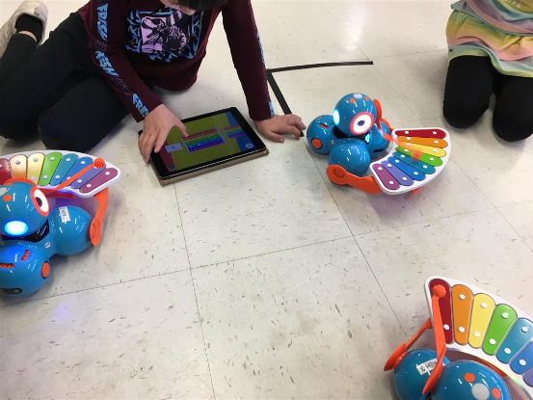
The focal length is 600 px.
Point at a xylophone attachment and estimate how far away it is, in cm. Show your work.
Location: (401, 163)
Endpoints: (337, 184), (450, 144)
Apparent size = sqrt((450 - 337)^2 + (184 - 144)^2) = 120 px
Actual size ≈ 23.5 cm
Depth = focal length * actual size / apparent size = 600 * 23.5 / 120 = 117.5 cm
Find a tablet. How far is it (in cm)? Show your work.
Location: (207, 146)
Endpoints: (152, 165), (253, 130)
Apparent size = sqrt((253 - 152)^2 + (165 - 130)^2) = 107 px
Actual size ≈ 22.4 cm
Depth = focal length * actual size / apparent size = 600 * 22.4 / 107 = 125.6 cm
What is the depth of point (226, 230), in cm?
112.6
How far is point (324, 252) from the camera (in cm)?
109.7
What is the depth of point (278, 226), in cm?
113.4
